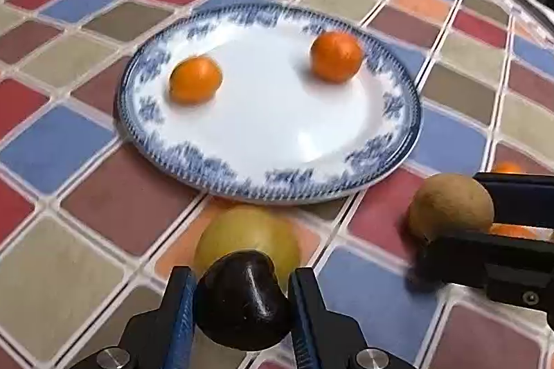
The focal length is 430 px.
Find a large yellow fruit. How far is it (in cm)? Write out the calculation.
Pixel: (244, 228)
Opposite edges: (199, 238), (300, 252)
Apparent size = sqrt((300 - 199)^2 + (252 - 238)^2) = 102 px
Actual size: about 4.5 cm
Distance = focal length * actual size / apparent size = 430 * 4.5 / 102 = 19.0 cm
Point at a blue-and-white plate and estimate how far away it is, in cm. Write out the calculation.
Pixel: (279, 134)
Opposite edges: (121, 83), (420, 123)
Apparent size = sqrt((420 - 121)^2 + (123 - 83)^2) = 302 px
Actual size: about 21.0 cm
Distance = focal length * actual size / apparent size = 430 * 21.0 / 302 = 29.9 cm
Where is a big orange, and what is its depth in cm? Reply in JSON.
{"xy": [336, 52], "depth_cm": 29.4}
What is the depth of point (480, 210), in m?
0.139
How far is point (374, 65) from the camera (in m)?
0.319
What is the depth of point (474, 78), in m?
0.337
